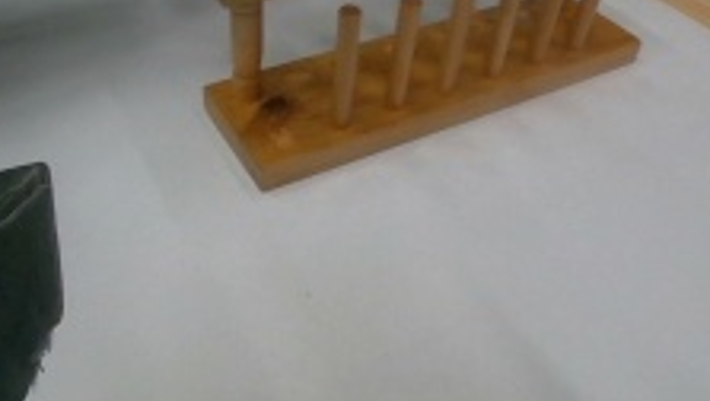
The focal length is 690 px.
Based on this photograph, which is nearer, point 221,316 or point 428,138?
point 221,316

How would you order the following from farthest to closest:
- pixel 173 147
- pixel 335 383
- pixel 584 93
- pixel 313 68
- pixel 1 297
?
pixel 584 93
pixel 313 68
pixel 173 147
pixel 335 383
pixel 1 297

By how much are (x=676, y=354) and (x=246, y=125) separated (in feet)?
0.648

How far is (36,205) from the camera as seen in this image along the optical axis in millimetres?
80

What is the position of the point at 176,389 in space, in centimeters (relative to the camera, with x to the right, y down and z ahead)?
(-6.0, 6.4, 23.6)

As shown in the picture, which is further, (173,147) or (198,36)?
(198,36)

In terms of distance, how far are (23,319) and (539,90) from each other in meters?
0.330

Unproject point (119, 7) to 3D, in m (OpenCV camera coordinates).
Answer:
(-0.145, -0.118, 0.412)

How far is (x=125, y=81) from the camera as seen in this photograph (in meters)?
0.359

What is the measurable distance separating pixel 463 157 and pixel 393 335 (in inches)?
4.29

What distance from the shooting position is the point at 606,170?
334 mm

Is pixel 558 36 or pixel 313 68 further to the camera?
pixel 558 36

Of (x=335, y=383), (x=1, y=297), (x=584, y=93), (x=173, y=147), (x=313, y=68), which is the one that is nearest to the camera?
(x=1, y=297)

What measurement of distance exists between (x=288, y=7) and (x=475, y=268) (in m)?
0.222

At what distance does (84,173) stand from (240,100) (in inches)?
3.11

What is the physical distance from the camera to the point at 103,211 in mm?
291

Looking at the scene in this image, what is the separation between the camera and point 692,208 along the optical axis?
0.319 m

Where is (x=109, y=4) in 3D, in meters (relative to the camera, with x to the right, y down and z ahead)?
(-0.152, -0.121, 0.413)

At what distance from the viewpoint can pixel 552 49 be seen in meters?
0.378

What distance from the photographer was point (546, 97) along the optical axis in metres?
0.374

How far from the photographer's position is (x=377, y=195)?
1.016 feet

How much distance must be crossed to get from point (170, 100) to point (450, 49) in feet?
0.471

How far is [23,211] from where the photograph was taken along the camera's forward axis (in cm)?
7.7
